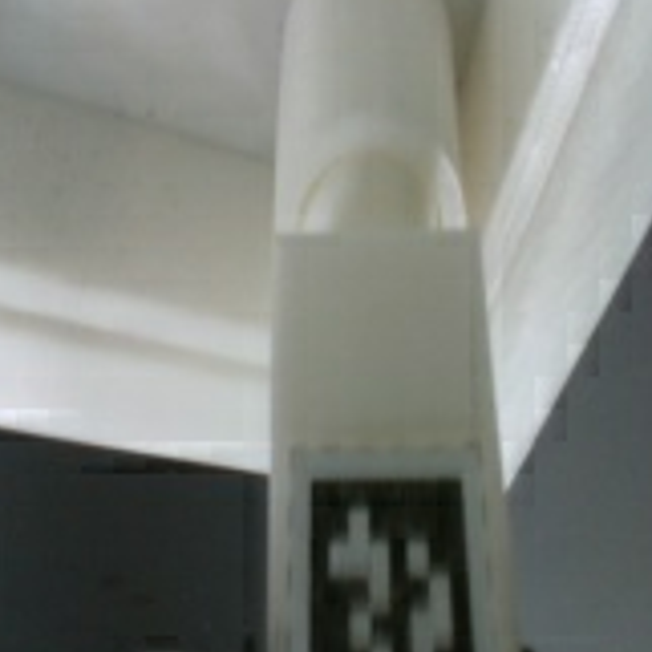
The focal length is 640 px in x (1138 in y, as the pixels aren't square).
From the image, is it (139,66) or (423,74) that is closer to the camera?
(423,74)

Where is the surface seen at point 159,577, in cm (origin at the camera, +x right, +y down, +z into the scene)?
(-6.2, 5.3, 24.1)

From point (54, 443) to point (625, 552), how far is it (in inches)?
7.79

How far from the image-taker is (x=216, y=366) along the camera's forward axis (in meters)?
0.133

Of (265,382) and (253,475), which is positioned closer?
(265,382)

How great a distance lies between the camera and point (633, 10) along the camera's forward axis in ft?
0.300

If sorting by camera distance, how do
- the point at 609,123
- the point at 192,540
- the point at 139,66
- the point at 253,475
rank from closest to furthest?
the point at 609,123 → the point at 139,66 → the point at 253,475 → the point at 192,540

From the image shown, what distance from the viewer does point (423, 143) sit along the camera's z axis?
0.349 ft

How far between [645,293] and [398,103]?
0.092 meters

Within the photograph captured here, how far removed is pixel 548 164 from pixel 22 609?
9.04 inches

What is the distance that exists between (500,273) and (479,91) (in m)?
0.021

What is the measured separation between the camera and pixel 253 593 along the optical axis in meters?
0.247

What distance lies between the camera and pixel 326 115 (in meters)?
0.108

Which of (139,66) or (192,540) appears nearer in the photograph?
(139,66)

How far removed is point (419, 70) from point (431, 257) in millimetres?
34

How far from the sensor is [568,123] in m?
0.101

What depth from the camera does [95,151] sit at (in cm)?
13.4

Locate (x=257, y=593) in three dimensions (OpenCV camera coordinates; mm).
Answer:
(-27, 58, 247)

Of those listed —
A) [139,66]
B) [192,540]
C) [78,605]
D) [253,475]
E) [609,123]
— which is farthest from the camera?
[78,605]

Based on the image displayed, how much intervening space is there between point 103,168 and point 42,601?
0.509ft

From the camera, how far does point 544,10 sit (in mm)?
99

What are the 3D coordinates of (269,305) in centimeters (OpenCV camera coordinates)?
(-1.1, -0.2, 13.0)

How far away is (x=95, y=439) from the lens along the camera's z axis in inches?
5.56
